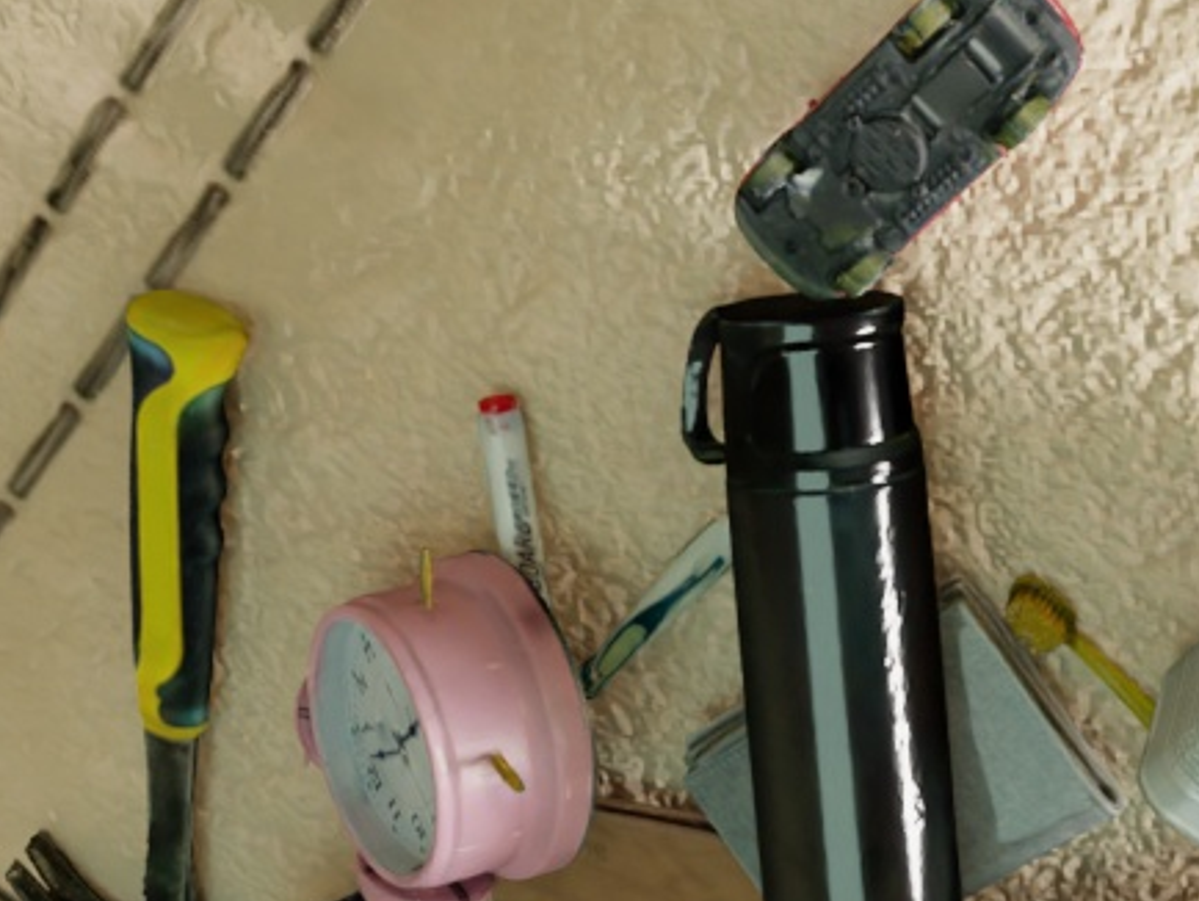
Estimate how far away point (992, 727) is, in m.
0.87
